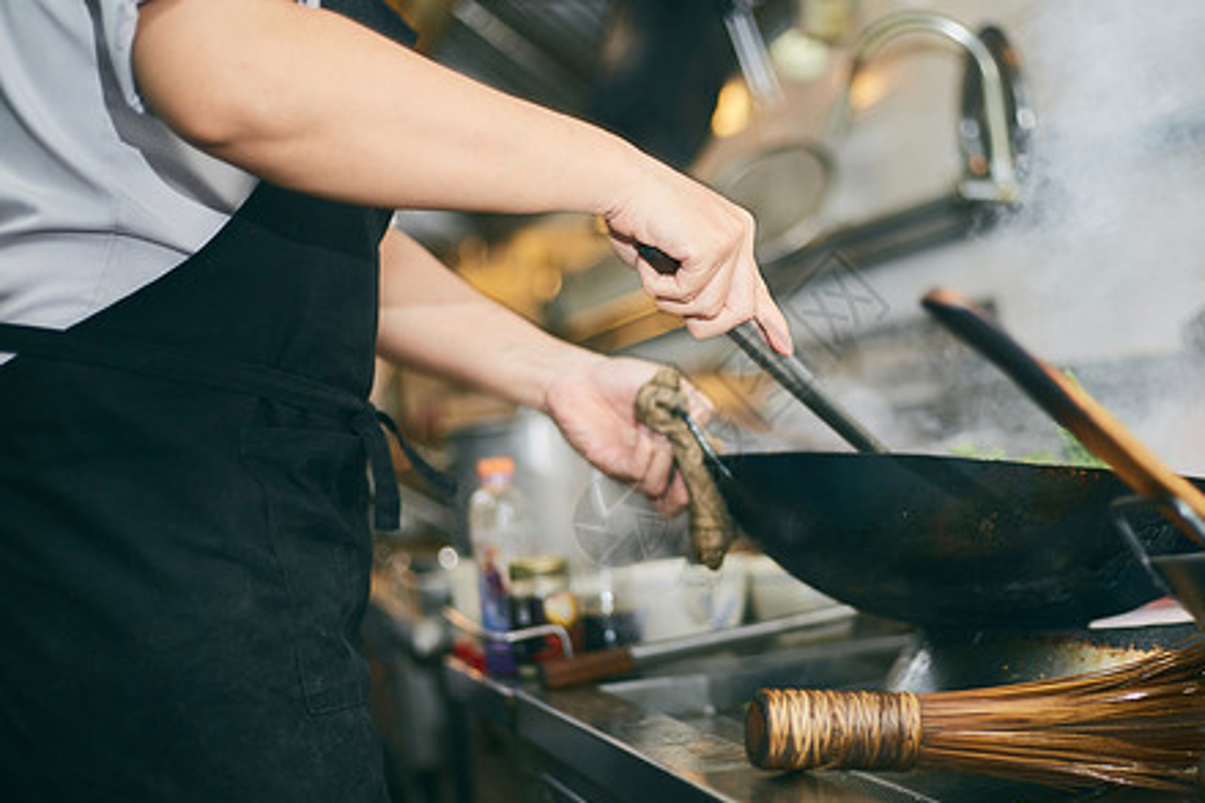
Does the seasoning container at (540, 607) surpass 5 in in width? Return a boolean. false
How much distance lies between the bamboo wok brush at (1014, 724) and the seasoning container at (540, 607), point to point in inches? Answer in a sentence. The bamboo wok brush at (1014, 724) and the seasoning container at (540, 607) sit about 27 in from each other.
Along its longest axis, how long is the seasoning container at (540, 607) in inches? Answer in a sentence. The overall length of the seasoning container at (540, 607) works out to 4 in.
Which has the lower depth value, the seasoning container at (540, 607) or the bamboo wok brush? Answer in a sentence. The nearer to the camera, of the seasoning container at (540, 607) and the bamboo wok brush, is the bamboo wok brush.
